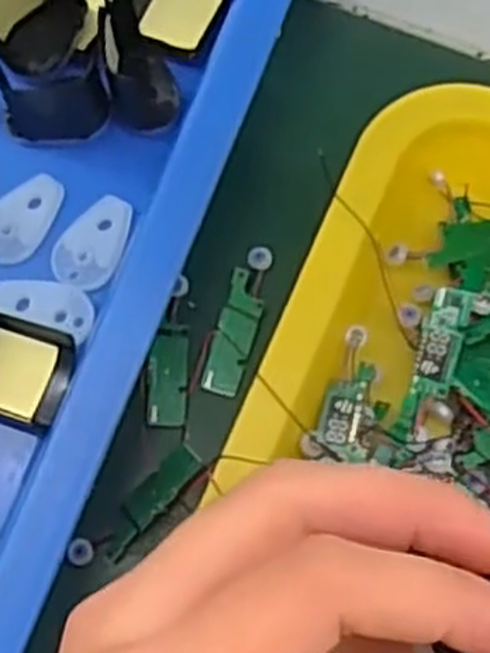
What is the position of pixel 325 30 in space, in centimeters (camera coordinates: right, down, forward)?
(3.0, -11.0, 35.8)

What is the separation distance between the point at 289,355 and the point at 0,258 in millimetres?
109

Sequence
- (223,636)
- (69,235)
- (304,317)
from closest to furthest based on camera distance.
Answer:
(223,636) < (304,317) < (69,235)

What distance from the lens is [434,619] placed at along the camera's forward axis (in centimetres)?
15.0

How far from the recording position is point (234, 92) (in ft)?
1.011

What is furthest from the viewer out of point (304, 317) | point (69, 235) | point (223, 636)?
point (69, 235)

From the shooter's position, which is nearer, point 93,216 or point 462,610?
point 462,610

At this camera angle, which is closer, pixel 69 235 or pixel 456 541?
pixel 456 541

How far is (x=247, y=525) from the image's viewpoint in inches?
6.48

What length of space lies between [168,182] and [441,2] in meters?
0.136

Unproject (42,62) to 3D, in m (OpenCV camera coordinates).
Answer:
(-0.074, -0.097, 0.350)

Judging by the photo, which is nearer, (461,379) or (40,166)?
(461,379)

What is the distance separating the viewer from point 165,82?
0.345 metres

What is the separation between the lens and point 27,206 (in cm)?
33.2

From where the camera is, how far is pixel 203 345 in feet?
1.054

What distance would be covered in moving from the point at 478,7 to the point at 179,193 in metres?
0.143

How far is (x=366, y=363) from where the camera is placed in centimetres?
31.0

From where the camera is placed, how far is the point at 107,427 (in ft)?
0.912

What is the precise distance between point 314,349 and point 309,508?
0.431 ft

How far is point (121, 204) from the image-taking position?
0.331 metres

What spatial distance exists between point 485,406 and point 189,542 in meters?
0.157

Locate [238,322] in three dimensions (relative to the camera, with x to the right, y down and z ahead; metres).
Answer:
(-0.002, -0.001, 0.323)
